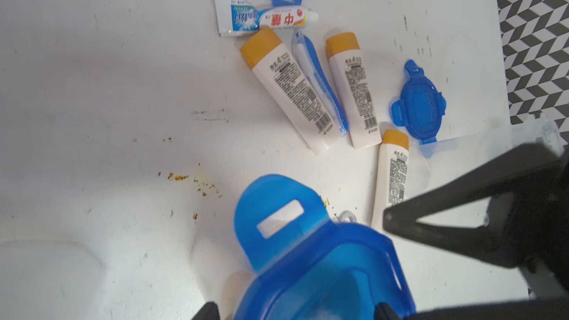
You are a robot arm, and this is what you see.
Query: For the fingertips to meet the toothpaste tube at <240, 20>, what sideways, vertical and forward/back shift is required?
a: right: 1.6 inches, then up: 4.1 inches, then forward: 7.7 inches
b: left: 1.6 inches, then up: 4.1 inches, then forward: 7.7 inches
c: left: 1.6 inches, then down: 4.1 inches, then forward: 7.7 inches
d: right: 1.6 inches, then down: 4.1 inches, then forward: 7.7 inches
Result: b: left: 1.6 inches, then up: 4.1 inches, then forward: 7.7 inches
Query: To center the white bottle at <344, 55> on the gripper's axis, what sideways and vertical motion is required?
a: left: 2.6 inches, then up: 2.9 inches
b: left: 2.6 inches, then down: 2.9 inches
c: right: 2.6 inches, then up: 2.9 inches
d: right: 2.6 inches, then down: 2.9 inches
Result: c: right: 2.6 inches, then up: 2.9 inches
Query: Can you tell me how I should move the hand, sideways, vertically and forward or back, to get to the blue lid at <419, 108>?
a: right: 7.5 inches, then up: 0.3 inches, then forward: 11.2 inches
b: left: 7.5 inches, then up: 0.3 inches, then forward: 11.2 inches
Result: a: right: 7.5 inches, then up: 0.3 inches, then forward: 11.2 inches
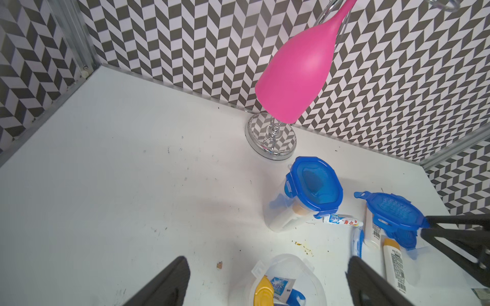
Query: For the fingertips to meet the white bottle at <393, 262>, what sideways, vertical and forward/back shift is required?
a: right: 11.6 inches, then up: 10.4 inches, then forward: 7.3 inches
b: left: 11.6 inches, then up: 10.4 inches, then forward: 7.3 inches
c: right: 11.6 inches, then down: 10.4 inches, then forward: 7.3 inches
d: left: 11.6 inches, then down: 10.4 inches, then forward: 7.3 inches
Result: c: right: 11.6 inches, then down: 10.4 inches, then forward: 7.3 inches
